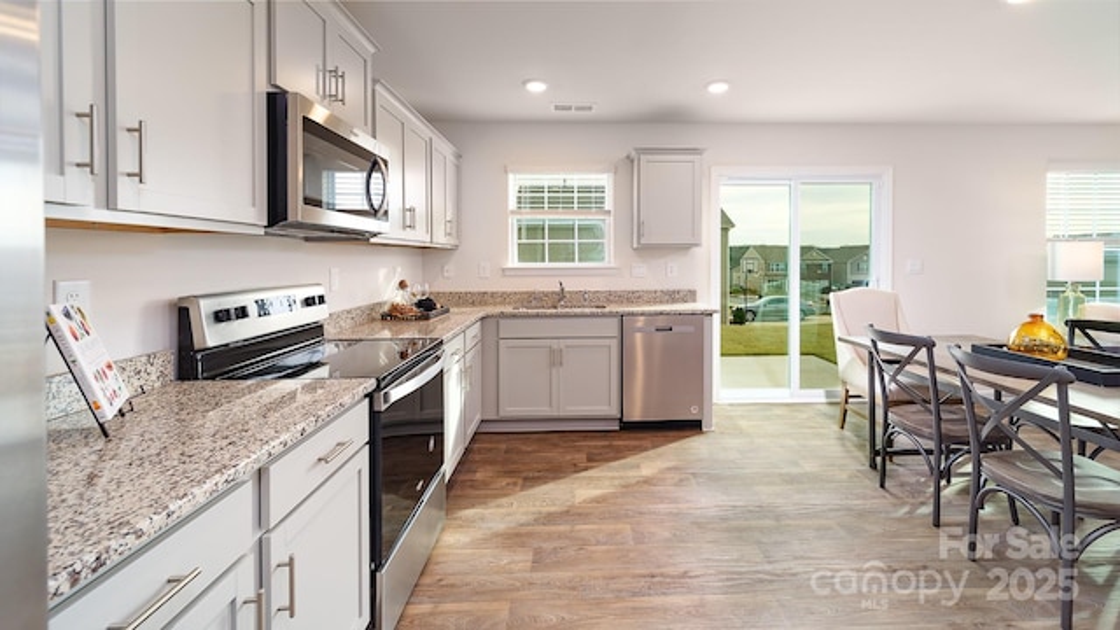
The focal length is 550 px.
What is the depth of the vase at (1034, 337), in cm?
246.5
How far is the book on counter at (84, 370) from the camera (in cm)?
111.9
